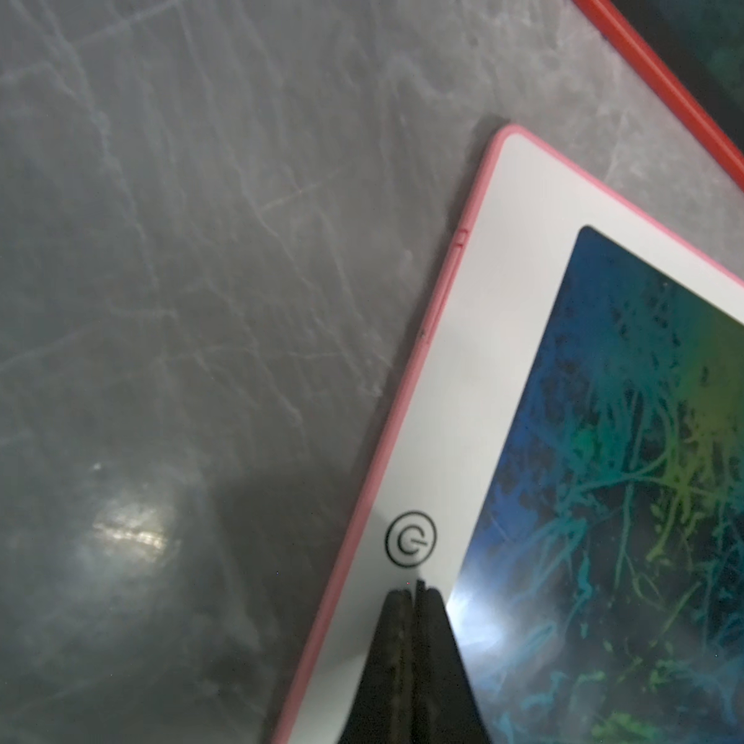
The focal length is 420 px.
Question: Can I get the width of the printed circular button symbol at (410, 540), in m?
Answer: 0.012

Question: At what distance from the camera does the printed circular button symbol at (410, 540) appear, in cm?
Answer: 9.8

